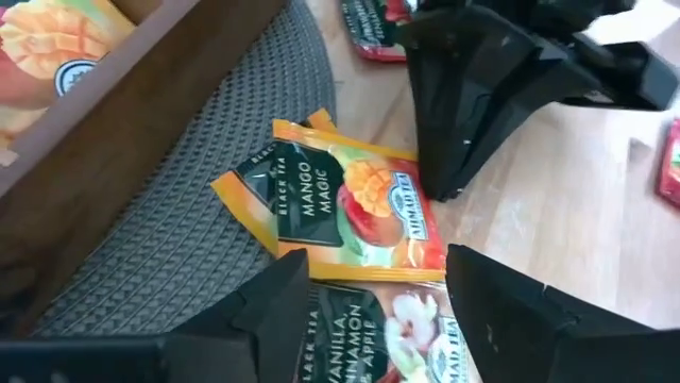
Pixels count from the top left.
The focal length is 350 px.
What's the horizontal offset of the orange Mango Magic packet near <338, 203> from the tool tip in this view?
left 0.012 metres

Give the vertical distance between the gripper's pointing direction and the beige Vanilla Cinnamon Apple packet near <372, 335> in the hand-mounted camera view.
down 0.037 metres

Along the tool's pointing axis, how far past the tip is the orange Mango Magic packet near <338, 203>?
0.038 metres

